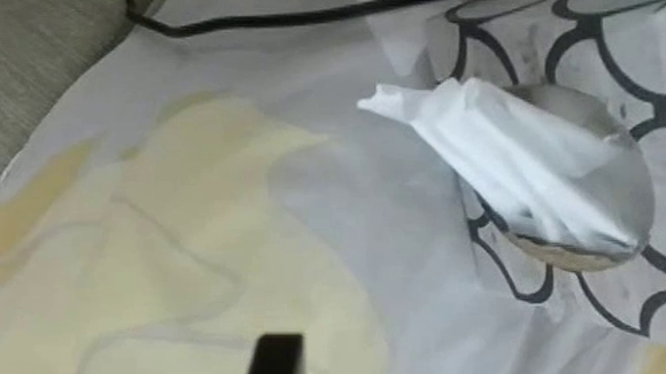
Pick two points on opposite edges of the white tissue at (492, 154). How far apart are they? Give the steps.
Actual size ≈ 9.7 cm
Edge pixels: (361, 104), (620, 203)
Size in pixels = sqrt((620 - 361)^2 + (203 - 104)^2) = 277 px
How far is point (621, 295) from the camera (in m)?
0.33
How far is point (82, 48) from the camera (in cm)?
56.4
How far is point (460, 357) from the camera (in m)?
0.41
